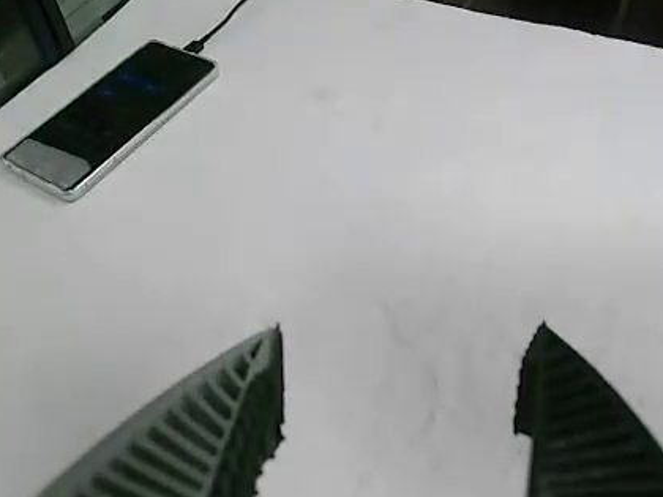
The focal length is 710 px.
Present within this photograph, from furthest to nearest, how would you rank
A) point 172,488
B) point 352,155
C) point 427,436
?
point 352,155 > point 427,436 > point 172,488

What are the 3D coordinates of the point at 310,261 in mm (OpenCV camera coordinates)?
(-13, 7, 424)

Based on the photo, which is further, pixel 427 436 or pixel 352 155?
pixel 352 155

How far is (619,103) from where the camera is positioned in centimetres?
48.9

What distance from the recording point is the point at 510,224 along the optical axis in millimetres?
430

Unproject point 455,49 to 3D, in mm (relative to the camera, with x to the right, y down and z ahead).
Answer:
(96, -153, 543)

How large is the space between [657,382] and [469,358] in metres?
0.090

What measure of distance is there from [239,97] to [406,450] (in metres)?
0.296

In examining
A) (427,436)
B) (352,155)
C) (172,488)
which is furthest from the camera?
(352,155)

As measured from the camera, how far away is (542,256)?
41.3cm

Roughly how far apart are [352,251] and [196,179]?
0.411ft

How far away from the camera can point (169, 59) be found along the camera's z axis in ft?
1.831

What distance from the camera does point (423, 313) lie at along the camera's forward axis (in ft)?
1.297

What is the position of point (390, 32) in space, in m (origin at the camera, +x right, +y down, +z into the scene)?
(0.048, -0.174, 0.565)

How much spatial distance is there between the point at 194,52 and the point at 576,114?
0.298 meters

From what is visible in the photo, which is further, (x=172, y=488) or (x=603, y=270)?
(x=603, y=270)

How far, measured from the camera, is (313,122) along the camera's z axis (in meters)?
0.503

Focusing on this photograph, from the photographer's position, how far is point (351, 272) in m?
0.417

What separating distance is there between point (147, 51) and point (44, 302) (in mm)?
241

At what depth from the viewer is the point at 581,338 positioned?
37.9 cm

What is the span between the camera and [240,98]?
52.7 cm

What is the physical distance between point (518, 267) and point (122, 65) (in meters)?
0.348

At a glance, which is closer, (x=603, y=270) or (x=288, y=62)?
(x=603, y=270)
